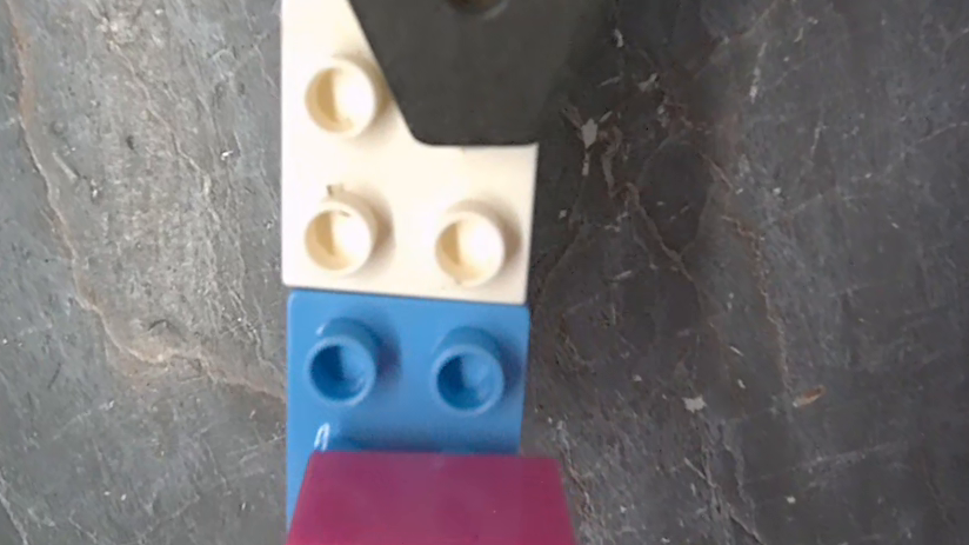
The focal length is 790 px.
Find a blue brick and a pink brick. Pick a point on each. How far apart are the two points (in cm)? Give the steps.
Blue brick: pixel (407, 373), depth ≈ 9.6 cm
Pink brick: pixel (430, 544), depth ≈ 7.9 cm
Gap across the image ≈ 1.3 cm
Depth gap = 9.6 - 7.9 = 1.7 cm
Distance = √(gap across the image² + depth gap²) = √(1.3² + 1.7²) = 2.1 cm
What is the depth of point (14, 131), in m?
0.182
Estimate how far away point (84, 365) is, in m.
0.192
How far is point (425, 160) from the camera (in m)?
0.092
